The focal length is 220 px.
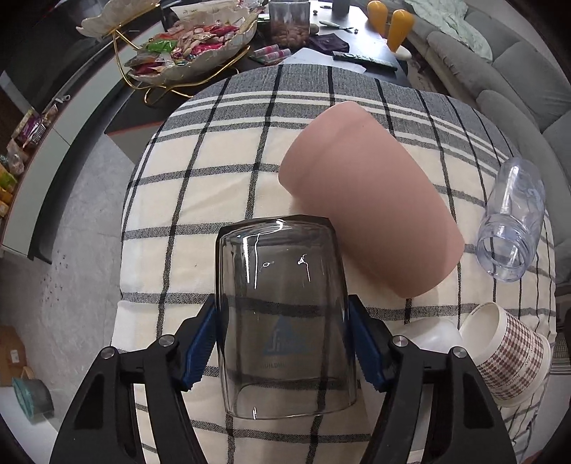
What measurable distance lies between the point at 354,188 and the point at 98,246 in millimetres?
1025

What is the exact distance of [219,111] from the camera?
192 millimetres

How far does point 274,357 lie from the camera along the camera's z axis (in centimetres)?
8.1

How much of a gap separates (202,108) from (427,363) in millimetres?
277

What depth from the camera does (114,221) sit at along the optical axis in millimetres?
725

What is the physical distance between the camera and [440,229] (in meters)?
0.091

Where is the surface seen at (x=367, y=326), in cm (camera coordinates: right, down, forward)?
(3.6, 3.5, 8.3)

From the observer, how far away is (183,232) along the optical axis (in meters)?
0.156

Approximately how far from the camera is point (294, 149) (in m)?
0.102

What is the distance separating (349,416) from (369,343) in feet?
0.307

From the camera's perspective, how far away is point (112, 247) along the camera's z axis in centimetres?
69.3

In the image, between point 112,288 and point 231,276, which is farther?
point 112,288

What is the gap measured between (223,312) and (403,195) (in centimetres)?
10.1

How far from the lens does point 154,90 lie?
352mm

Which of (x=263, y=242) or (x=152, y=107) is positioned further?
(x=152, y=107)

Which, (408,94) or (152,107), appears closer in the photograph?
(408,94)

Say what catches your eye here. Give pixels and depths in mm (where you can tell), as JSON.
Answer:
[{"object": "pink cup", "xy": [371, 207], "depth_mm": 98}, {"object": "checked cloth", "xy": [200, 200], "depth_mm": 163}, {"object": "smoky clear glass cup", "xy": [286, 314]}]

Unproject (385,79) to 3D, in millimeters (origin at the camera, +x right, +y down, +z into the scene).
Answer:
(219, -349, 335)
